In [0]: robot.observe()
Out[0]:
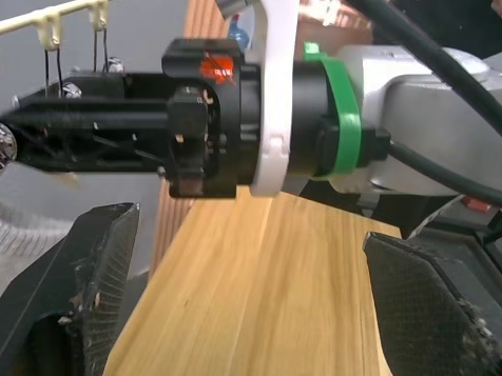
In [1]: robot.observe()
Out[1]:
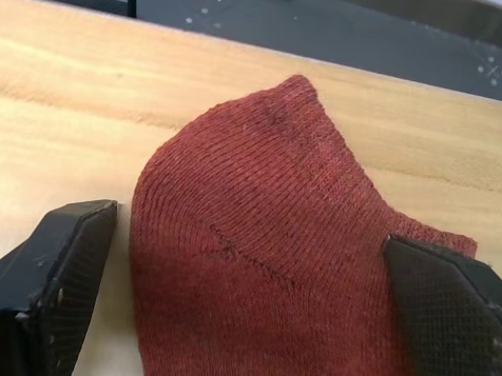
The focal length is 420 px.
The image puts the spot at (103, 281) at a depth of nine centimetres.
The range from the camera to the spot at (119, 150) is eleven centimetres.
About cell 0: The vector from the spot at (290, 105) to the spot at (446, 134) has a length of six centimetres.
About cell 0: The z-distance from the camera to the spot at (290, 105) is fourteen centimetres.
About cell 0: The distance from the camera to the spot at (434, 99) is fifteen centimetres.
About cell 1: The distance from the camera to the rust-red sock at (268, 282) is nine centimetres.
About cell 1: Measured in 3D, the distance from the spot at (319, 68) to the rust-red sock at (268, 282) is seven centimetres.
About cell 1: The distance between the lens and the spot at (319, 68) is thirteen centimetres.
